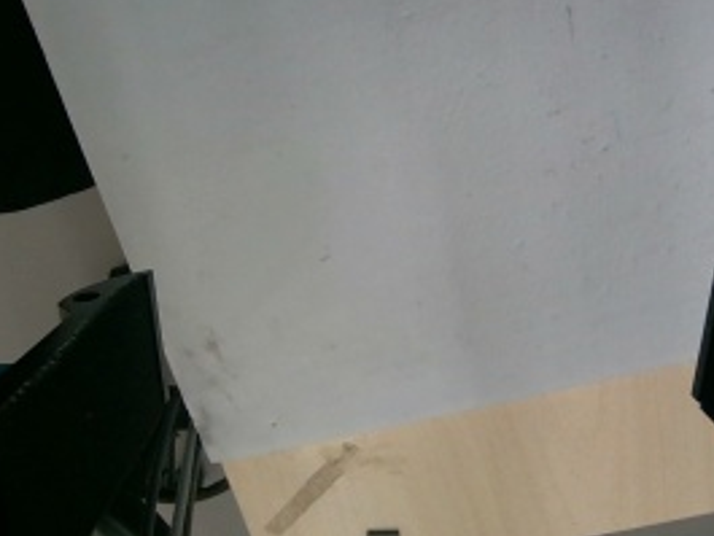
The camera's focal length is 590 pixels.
Depth comparison of pixel (1, 230) and pixel (629, 9): the farther is pixel (1, 230).
As for pixel (424, 518) and pixel (561, 222), the farther away is pixel (424, 518).
The depth of pixel (125, 292) is 0.090 m.
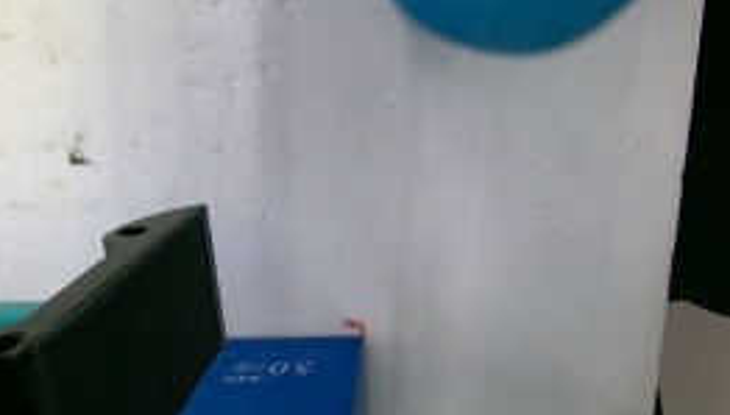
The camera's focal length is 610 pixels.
Depth comparison of pixel (410, 137) and pixel (684, 307): the farther is pixel (684, 307).
As for pixel (461, 162) and pixel (717, 12), the farther away is pixel (717, 12).
The depth of pixel (20, 104) is 0.262 m.
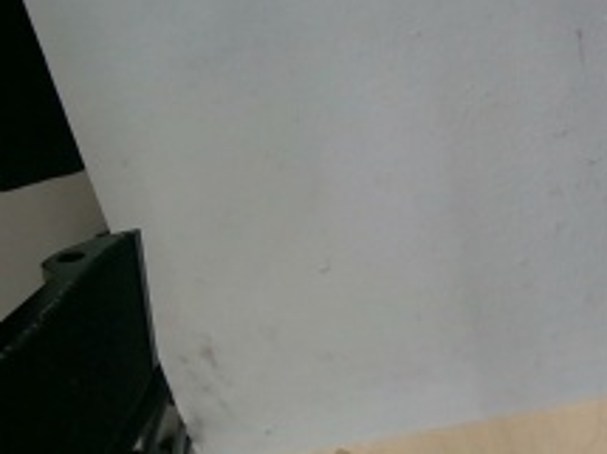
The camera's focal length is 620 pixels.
As for pixel (77, 384) and pixel (467, 401), the farther away is pixel (467, 401).
The depth of pixel (182, 393) is 0.341 m.
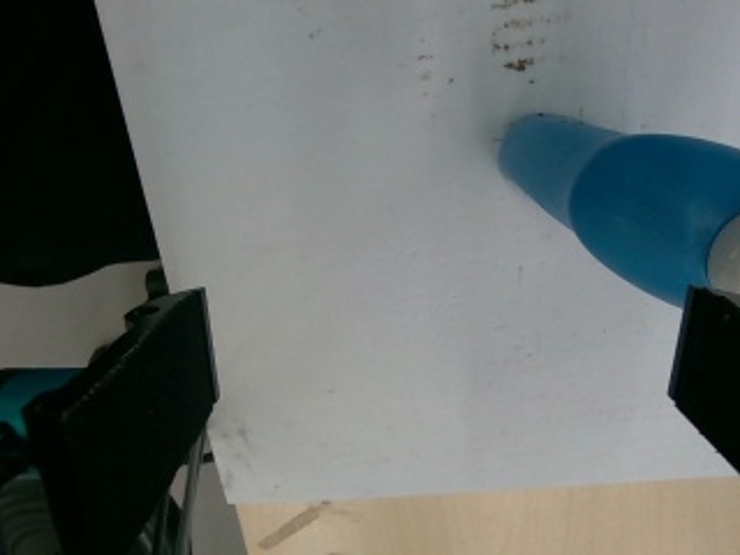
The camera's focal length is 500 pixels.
As for pixel (484, 26) and pixel (704, 200), the farther away is pixel (484, 26).
The depth of pixel (19, 220) is 0.418 m.
